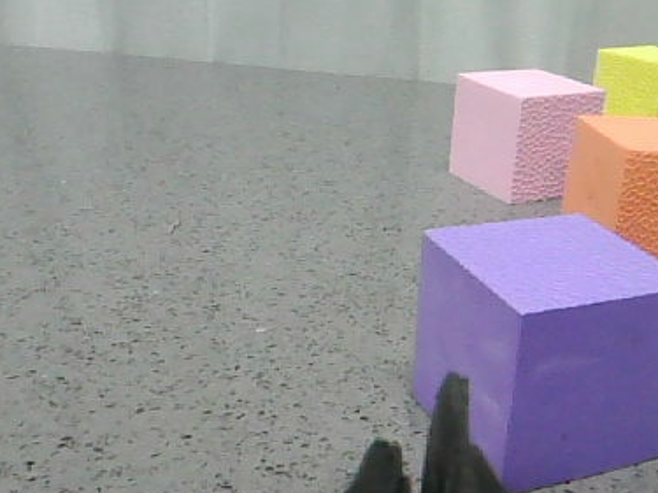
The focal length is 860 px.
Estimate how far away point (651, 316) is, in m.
0.24
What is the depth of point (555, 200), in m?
0.48
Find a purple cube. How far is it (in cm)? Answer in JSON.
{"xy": [555, 344], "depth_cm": 22.6}
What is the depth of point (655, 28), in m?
0.73
